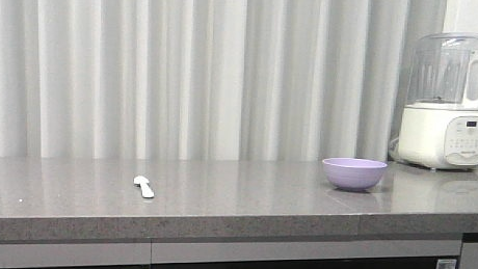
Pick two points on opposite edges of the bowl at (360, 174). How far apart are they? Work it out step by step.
Physical size ≈ 11.7 cm
Endpoints: (326, 174), (382, 174)
Size in the image = 382 - 326 = 56 px
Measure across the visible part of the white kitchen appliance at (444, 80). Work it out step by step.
Physical size ≈ 36.1 cm
Endpoints: (443, 168), (445, 33)
Size in the image = √((445 - 443)² + (168 - 33)²) = 135 px
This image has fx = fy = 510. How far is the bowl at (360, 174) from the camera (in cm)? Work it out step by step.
Depth = focal length × physical size / size in the image = 510 × 11.7 / 56 = 106.6 cm
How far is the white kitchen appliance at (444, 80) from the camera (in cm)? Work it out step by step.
Depth = focal length × physical size / size in the image = 510 × 36.1 / 135 = 136.4 cm
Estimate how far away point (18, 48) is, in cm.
138.1
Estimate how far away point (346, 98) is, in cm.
151.4
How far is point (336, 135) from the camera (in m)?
1.55
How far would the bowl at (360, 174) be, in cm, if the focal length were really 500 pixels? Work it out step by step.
Depth = focal length × physical size / size in the image = 500 × 11.7 / 56 = 104.5 cm
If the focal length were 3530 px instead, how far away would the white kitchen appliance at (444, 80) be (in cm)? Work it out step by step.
Depth = focal length × physical size / size in the image = 3530 × 36.1 / 135 = 943.9 cm
